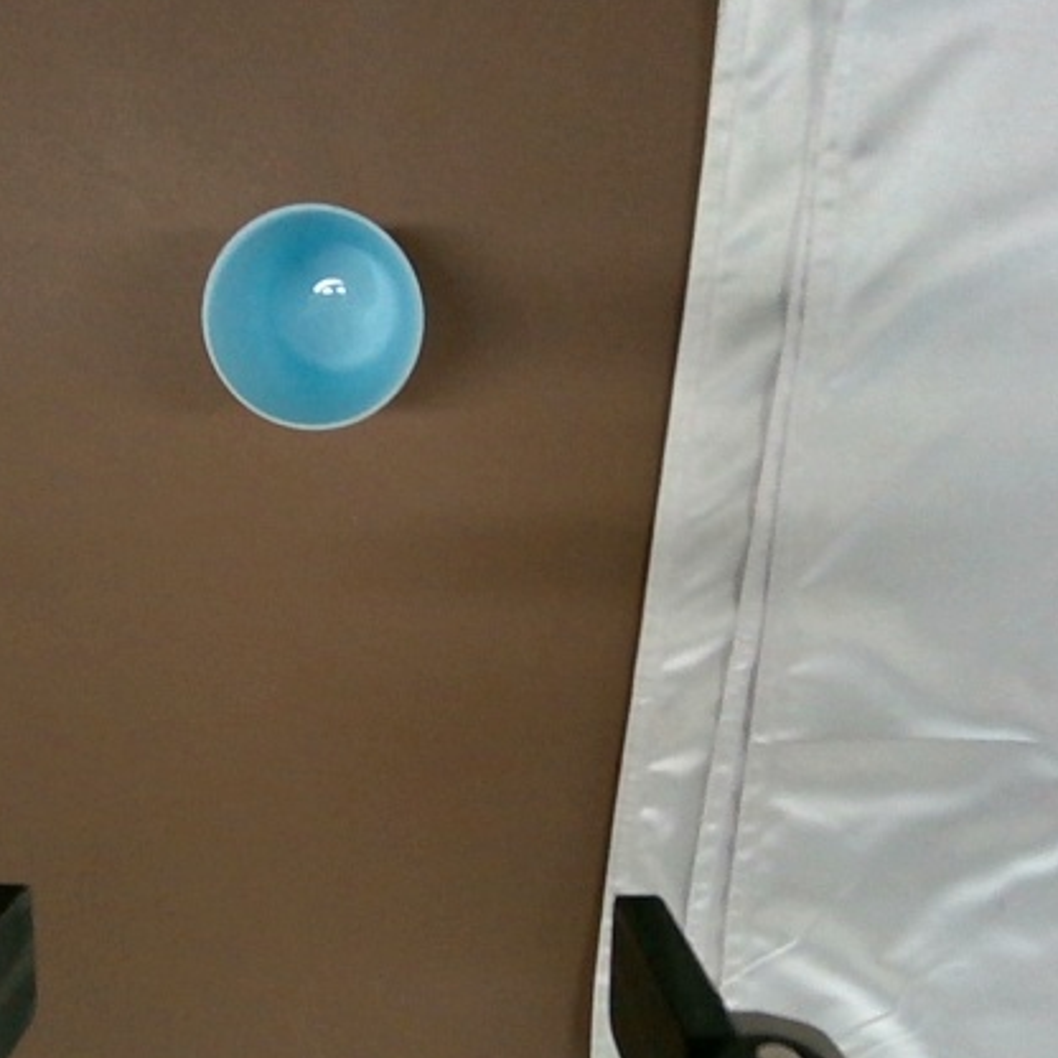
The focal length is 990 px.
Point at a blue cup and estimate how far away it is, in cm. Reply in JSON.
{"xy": [314, 303], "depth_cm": 40.7}
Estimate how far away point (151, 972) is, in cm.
52.5
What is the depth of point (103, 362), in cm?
43.0
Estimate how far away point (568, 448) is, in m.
0.430
